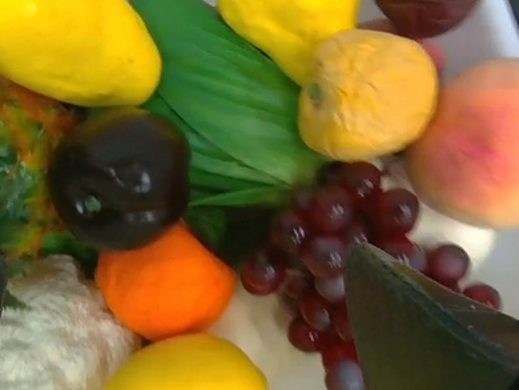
Using depth, how far is the dark round fruit at 394,208 from the orange at 167,282? Tell me briefly.
Answer: It's about 10.8 cm.
Ignore everything else; how wide is the dark round fruit at 394,208? Tell me briefly.
Answer: That'd be about 2.0 cm.
What's the z-distance of the dark round fruit at 394,208 from the camera? Tell me briefly.
Answer: It's 24.8 cm away.
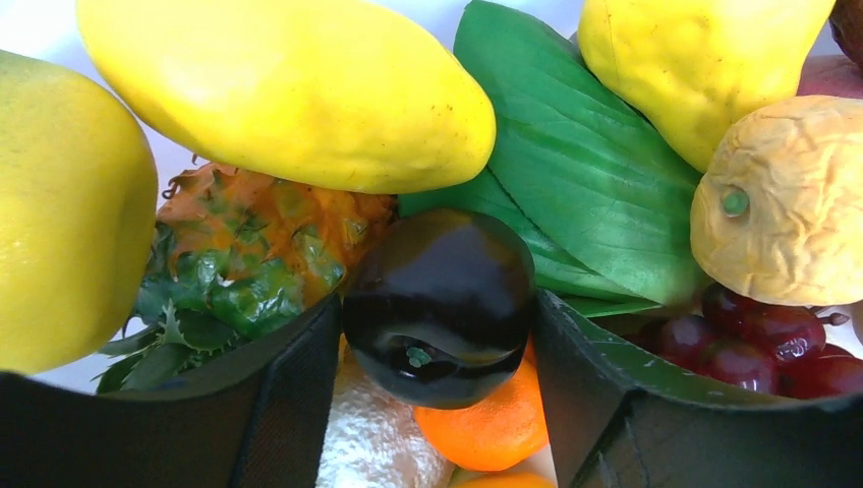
Using depth, how far is the dark round fruit at 439,304 from the orange at 486,436? Tell me briefly.
Answer: It's about 7.6 cm.
What's the z-distance of the dark round fruit at 439,304 from the camera? Tell me briefly.
Answer: It's 11.8 cm away.
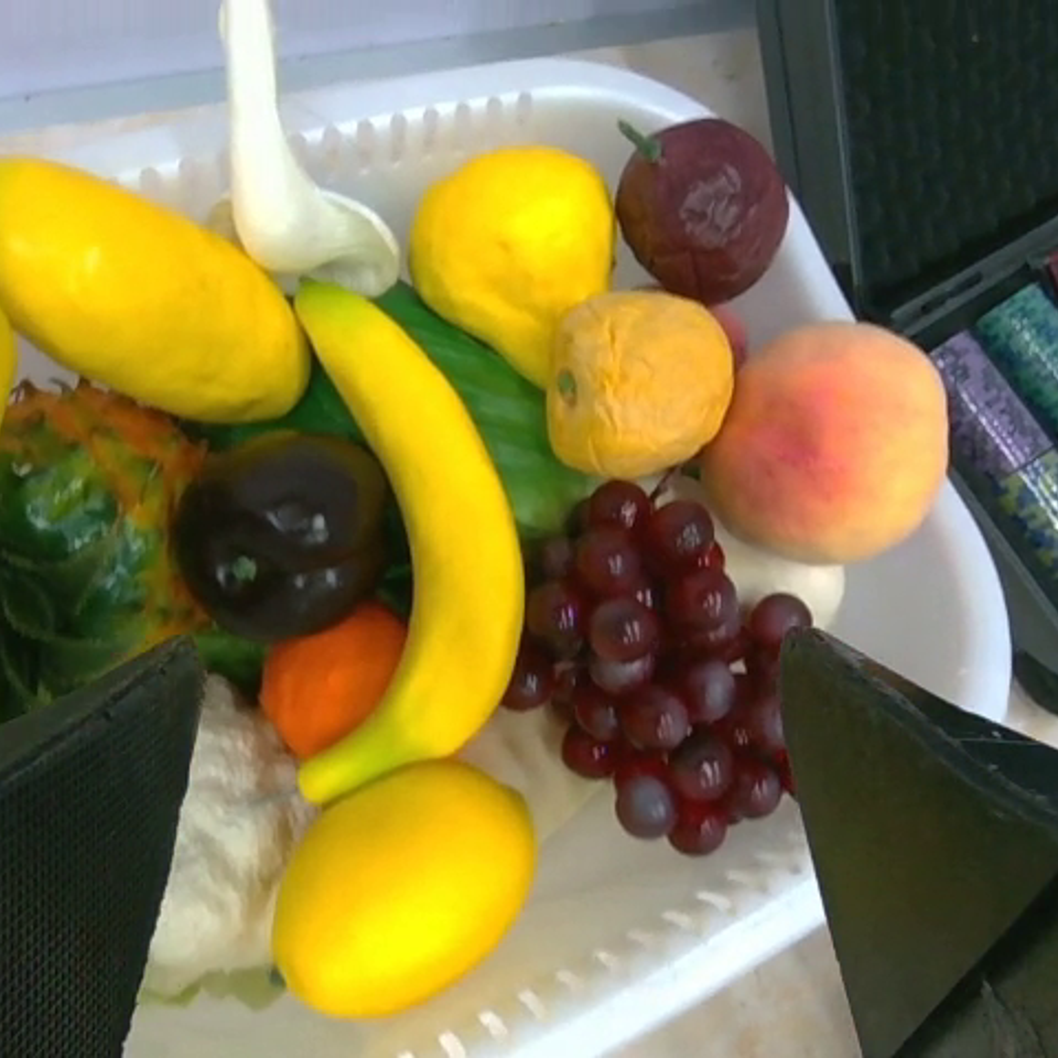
Using depth, how far is the peach at 827,450 from the pineapple at 36,594? Tell me briefly.
Answer: It's about 22.6 cm.
What's the z-distance of the banana at 406,406 from the camera? Tell me briefly.
Answer: It's 28.2 cm away.
